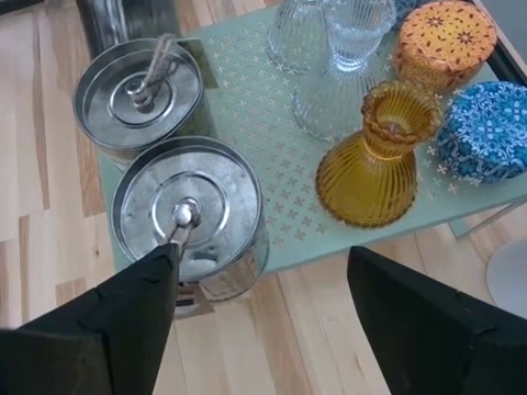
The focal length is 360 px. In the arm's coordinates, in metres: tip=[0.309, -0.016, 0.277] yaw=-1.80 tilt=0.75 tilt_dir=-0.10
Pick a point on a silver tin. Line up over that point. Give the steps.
Silver tin: pixel (124, 127)
Where the gripper would land: (275, 317)
Offset right in the picture ≈ -0.071 m
Offset up in the picture ≈ 0.080 m
Picture right, in the arm's axes = (cos(yaw), sin(yaw)) = (cos(-1.80), sin(-1.80)) = (-0.227, -0.974)
Picture up, in the arm's axes = (-sin(yaw), cos(yaw)) = (0.974, -0.227)
Move = offset right × picture right + offset up × picture up = -0.071 × (-0.227, -0.974) + 0.080 × (0.974, -0.227) = (0.094, 0.051) m
Goal = tip + move = (0.309, -0.016) + (0.094, 0.051) = (0.403, 0.035) m
Distance to move = √(0.094² + 0.051²) = 0.107 m
Already lined up (within 0.02 m)? 0.107 ≥ 0.02, so no
